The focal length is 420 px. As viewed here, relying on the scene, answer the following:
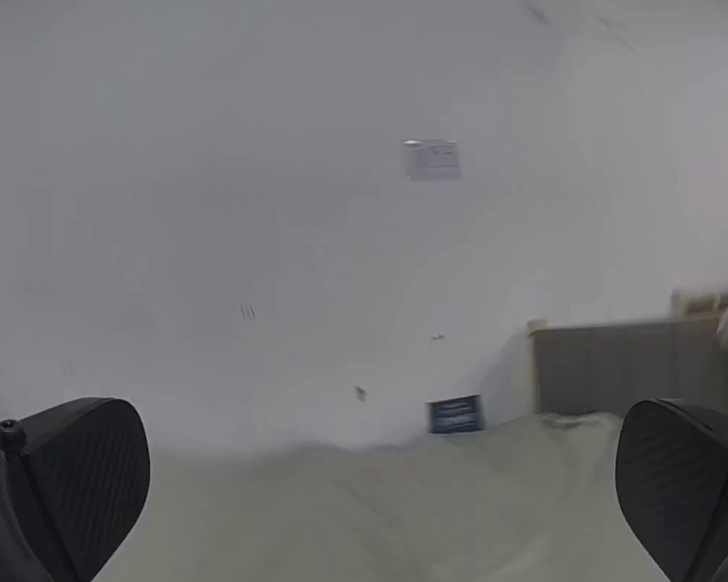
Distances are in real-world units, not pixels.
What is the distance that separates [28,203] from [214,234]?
807mm

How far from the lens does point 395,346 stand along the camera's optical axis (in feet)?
4.434

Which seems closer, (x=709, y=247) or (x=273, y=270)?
(x=273, y=270)

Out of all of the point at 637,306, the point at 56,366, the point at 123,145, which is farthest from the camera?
the point at 637,306

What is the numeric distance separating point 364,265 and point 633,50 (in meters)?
1.857

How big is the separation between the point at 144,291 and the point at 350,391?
0.741 m

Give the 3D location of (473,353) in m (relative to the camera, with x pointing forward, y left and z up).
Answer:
(1.377, -0.362, -0.217)

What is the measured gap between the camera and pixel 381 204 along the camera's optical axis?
1406 mm

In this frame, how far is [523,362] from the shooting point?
139.1 centimetres

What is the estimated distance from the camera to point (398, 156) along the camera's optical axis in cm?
143.6

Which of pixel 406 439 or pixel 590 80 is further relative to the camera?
pixel 590 80

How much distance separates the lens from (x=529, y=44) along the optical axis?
1.581m

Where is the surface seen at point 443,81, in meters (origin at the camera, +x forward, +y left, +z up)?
(1.500, -0.318, 0.828)

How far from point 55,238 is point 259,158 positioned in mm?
827

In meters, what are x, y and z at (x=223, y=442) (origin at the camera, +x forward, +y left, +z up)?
(1.243, 0.435, -0.493)

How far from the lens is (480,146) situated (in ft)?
4.852

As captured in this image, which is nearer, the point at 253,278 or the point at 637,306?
the point at 253,278

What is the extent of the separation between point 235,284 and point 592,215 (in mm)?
1367

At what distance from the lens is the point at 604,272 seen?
1.471m

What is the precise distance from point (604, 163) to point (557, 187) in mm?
304

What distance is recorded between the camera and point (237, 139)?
138.2 cm

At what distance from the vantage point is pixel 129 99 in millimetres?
1359

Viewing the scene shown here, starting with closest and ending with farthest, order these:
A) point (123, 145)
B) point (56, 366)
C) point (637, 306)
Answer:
point (56, 366) → point (123, 145) → point (637, 306)
